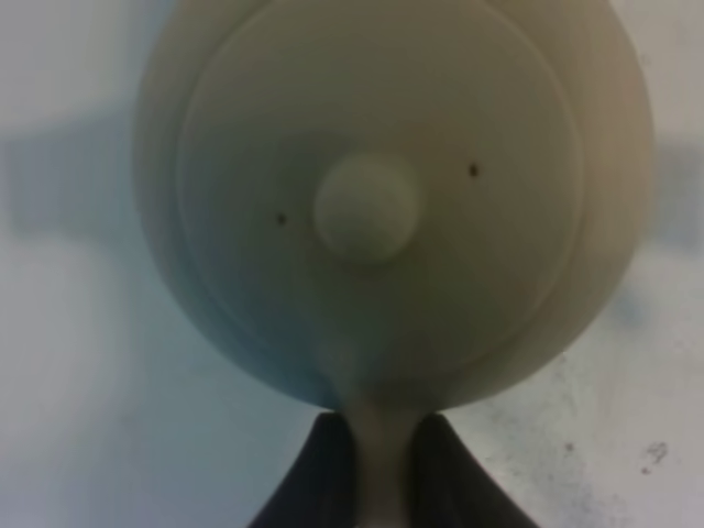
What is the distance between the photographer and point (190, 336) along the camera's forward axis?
20.0cm

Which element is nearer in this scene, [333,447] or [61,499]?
[333,447]

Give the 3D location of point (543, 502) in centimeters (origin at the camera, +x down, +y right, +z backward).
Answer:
(7.1, 5.6, -20.3)

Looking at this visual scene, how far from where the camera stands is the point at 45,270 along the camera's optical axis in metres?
0.198

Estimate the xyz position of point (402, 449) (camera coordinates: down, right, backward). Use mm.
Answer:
(29, 7, -108)

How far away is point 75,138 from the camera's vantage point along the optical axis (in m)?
0.191

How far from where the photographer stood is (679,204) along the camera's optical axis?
188 mm

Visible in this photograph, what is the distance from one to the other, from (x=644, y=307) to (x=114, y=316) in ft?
0.506

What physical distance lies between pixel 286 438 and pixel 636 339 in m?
0.107

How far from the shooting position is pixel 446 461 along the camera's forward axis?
3.89 inches

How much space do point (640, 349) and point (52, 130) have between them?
18.0cm

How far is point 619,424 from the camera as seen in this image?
199 millimetres

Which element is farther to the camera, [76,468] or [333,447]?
[76,468]

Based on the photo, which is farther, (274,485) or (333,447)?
(274,485)

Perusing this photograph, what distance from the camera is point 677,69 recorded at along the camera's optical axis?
18.3 centimetres

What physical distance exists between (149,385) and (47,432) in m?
0.035

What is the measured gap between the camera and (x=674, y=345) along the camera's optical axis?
0.195 metres

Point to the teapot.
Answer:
(374, 209)
